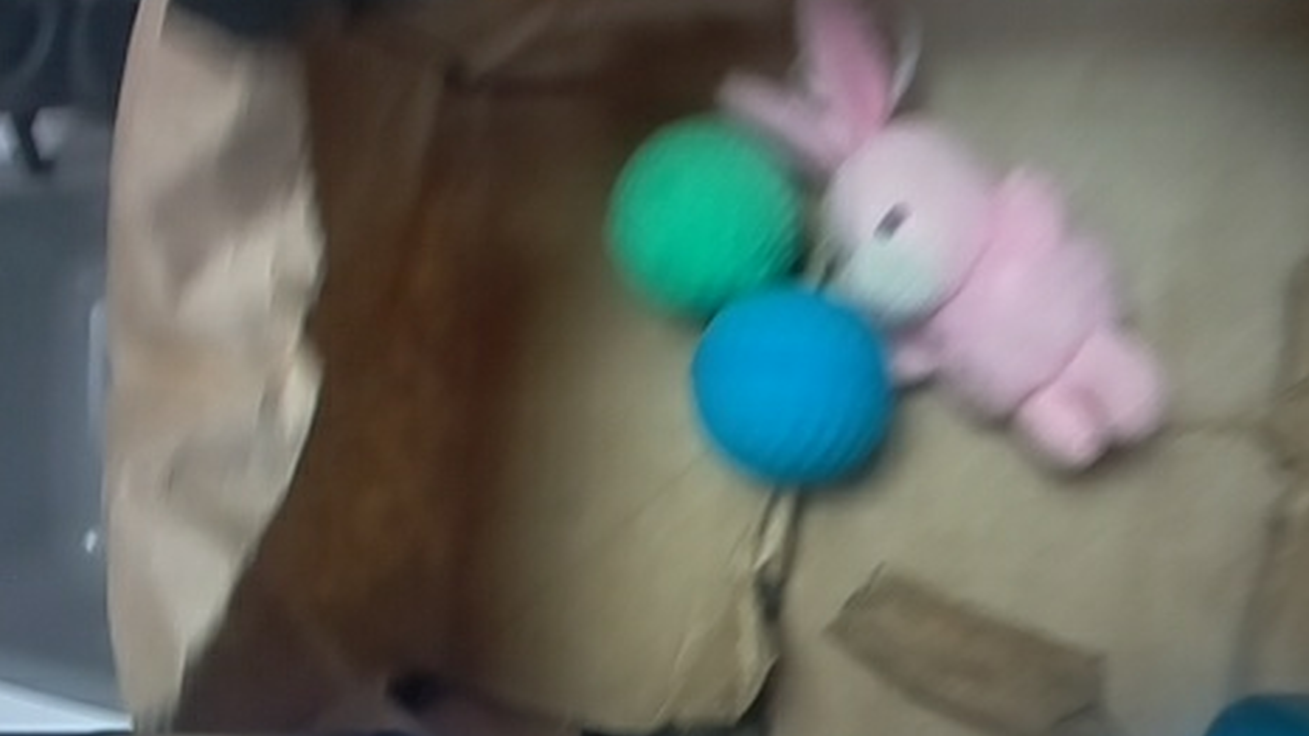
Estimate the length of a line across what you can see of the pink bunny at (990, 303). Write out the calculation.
Physical size ≈ 9.8 cm
Endpoints: (803, 60), (1105, 452)
Apparent size = √((1105 − 803)² + (452 − 60)²) = 495 px
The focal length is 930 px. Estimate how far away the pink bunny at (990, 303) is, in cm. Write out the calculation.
Depth = focal length × physical size / apparent size = 930 × 9.8 / 495 = 18.4 cm
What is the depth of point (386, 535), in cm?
22.1
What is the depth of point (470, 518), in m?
0.229
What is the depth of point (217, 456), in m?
0.126
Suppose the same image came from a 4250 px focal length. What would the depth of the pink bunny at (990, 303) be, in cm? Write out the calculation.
Depth = focal length × physical size / apparent size = 4250 × 9.8 / 495 = 84.1 cm
